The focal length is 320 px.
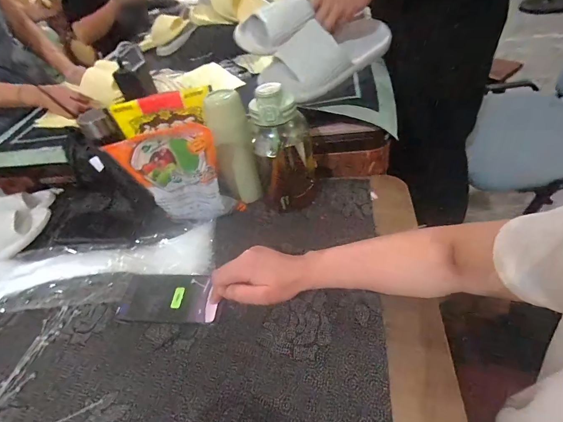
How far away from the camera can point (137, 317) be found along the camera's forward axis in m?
0.479

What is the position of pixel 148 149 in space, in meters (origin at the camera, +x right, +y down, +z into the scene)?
(-0.212, -0.097, 0.512)

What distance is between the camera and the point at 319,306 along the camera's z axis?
0.444 m

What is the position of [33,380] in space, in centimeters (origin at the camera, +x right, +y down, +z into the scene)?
(-33.8, 23.1, 43.9)

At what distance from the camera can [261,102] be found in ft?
1.567

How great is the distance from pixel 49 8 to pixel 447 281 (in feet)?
7.399

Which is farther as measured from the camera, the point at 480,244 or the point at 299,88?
the point at 299,88

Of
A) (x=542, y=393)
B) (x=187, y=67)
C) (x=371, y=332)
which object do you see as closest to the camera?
(x=542, y=393)

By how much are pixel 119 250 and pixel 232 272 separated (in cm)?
27.2

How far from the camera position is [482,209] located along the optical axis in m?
1.339

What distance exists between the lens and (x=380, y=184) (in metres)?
0.612

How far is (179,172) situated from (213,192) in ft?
0.213

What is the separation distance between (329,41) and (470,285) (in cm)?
46.4

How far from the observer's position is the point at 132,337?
1.510ft

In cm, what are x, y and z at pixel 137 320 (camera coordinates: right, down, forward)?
(-21.3, 16.2, 47.5)

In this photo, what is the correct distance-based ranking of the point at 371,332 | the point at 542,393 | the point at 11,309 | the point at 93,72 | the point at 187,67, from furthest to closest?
the point at 187,67
the point at 93,72
the point at 11,309
the point at 371,332
the point at 542,393

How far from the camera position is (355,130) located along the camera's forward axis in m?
0.582

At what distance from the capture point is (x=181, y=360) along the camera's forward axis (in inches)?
16.77

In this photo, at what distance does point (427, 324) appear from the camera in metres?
0.398

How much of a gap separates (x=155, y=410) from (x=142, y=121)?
1.431 feet

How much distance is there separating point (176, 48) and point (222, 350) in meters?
1.033

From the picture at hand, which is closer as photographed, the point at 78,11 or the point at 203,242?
the point at 203,242

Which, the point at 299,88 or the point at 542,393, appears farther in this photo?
the point at 299,88
